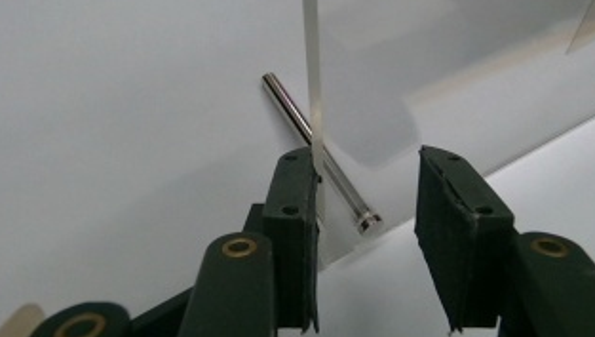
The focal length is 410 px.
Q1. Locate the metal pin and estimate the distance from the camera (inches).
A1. (293, 109), 6.0 in

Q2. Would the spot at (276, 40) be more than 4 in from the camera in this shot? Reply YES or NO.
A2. YES

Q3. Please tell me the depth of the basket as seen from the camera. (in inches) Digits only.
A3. no basket in view

